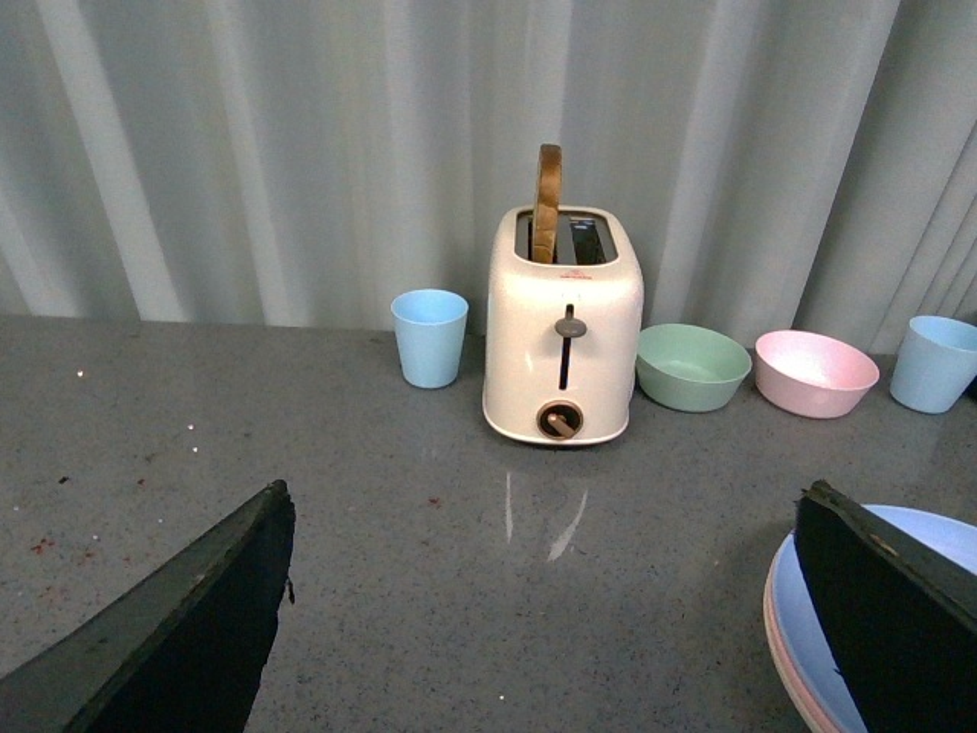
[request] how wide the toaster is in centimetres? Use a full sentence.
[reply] The breadth of the toaster is about 12.5 cm.
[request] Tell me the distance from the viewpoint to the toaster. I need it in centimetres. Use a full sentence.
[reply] The toaster sits 47.8 cm from the camera.
